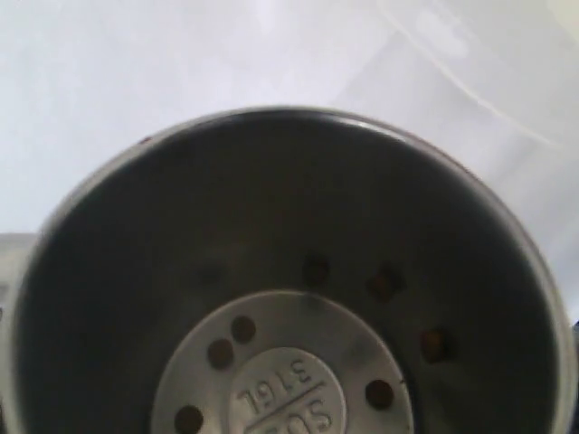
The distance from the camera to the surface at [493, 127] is 44.2 centimeters.
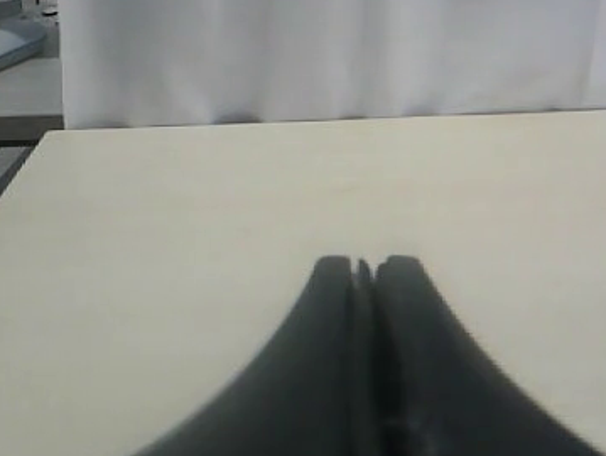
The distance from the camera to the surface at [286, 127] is 70.9 centimeters.
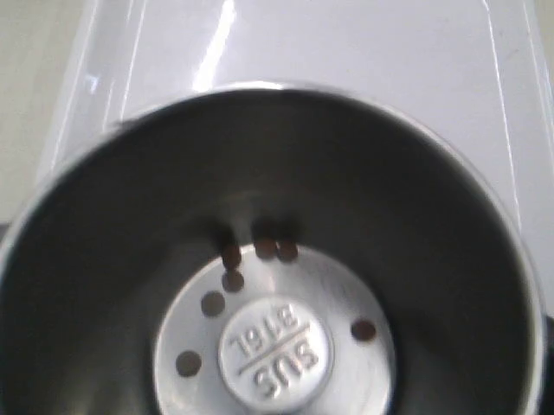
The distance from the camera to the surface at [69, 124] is 16.3 centimeters.
